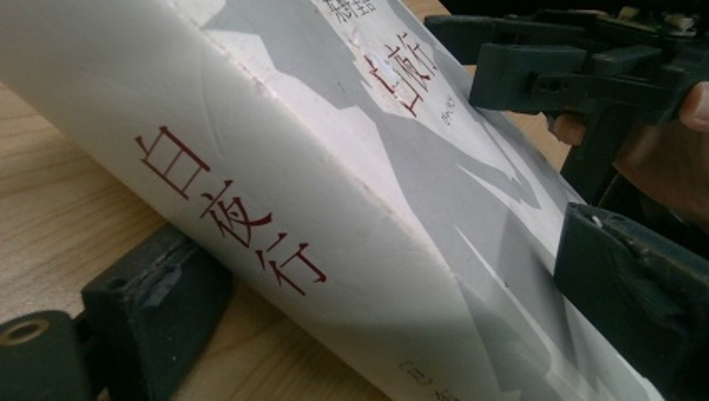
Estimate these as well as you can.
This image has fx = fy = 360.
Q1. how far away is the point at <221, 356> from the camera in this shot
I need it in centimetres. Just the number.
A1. 9.0

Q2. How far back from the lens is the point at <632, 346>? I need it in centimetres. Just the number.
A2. 6.9

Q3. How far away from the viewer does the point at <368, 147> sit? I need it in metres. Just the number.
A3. 0.066

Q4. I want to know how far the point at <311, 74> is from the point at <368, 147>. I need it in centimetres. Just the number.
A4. 1.7

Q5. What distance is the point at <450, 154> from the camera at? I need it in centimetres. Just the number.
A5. 9.2

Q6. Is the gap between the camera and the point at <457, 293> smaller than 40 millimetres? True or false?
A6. False.

